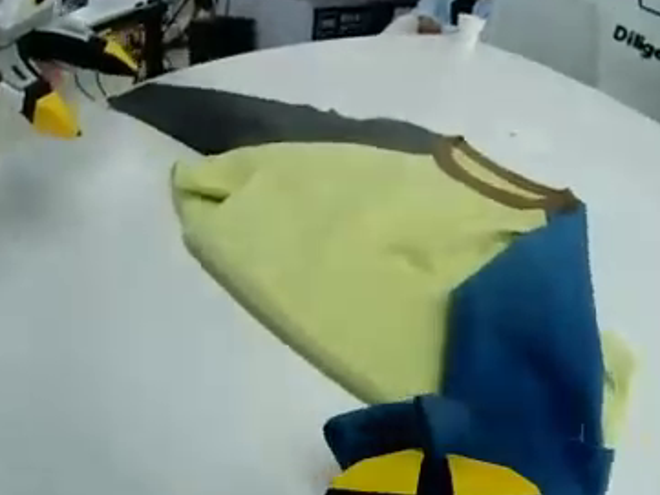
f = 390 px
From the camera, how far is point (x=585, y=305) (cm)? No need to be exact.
18 cm.

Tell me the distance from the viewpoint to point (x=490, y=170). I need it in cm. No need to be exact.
That's 33 cm.

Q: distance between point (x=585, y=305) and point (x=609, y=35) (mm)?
That's roughly 2562 mm.

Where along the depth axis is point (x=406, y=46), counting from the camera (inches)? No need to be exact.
Roughly 29 in.

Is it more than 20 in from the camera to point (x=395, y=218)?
Nope

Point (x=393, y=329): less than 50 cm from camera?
Yep

